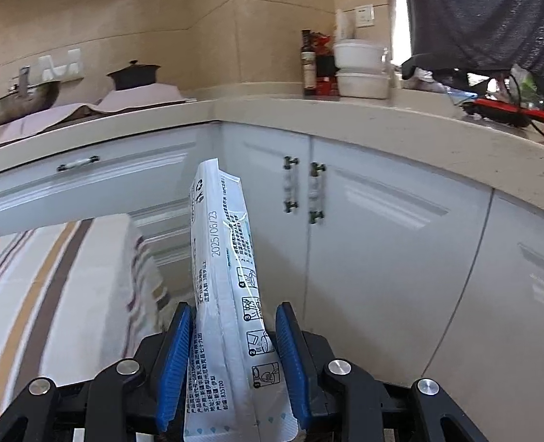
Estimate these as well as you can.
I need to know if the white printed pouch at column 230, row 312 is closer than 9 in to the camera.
Yes
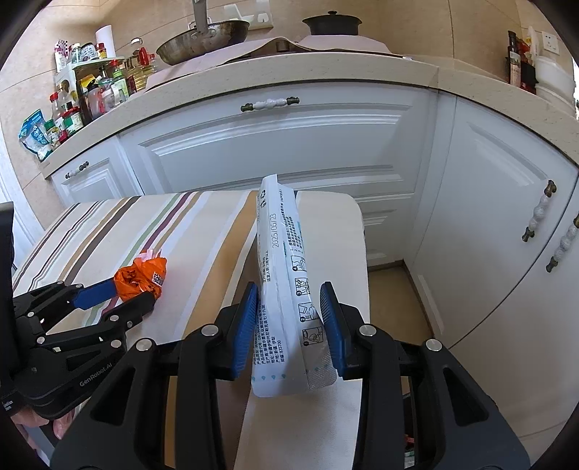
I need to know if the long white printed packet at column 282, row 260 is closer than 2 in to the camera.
No
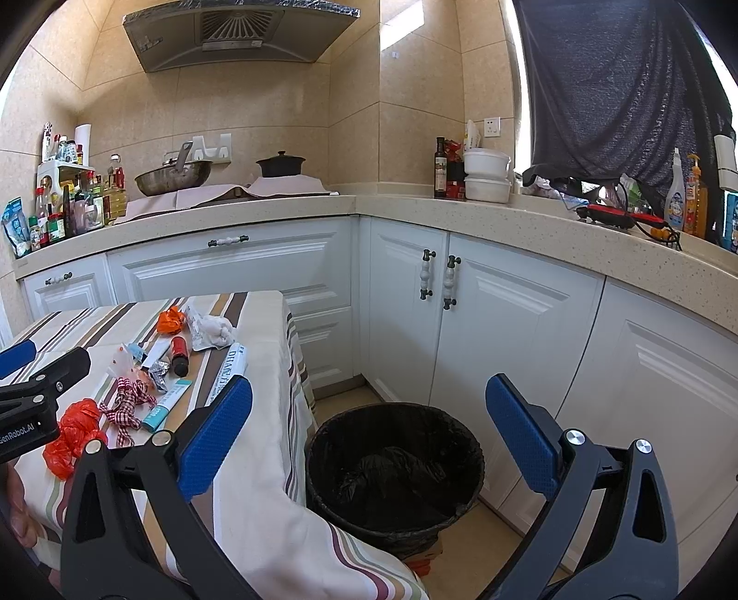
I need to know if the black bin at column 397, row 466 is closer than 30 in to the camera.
Yes
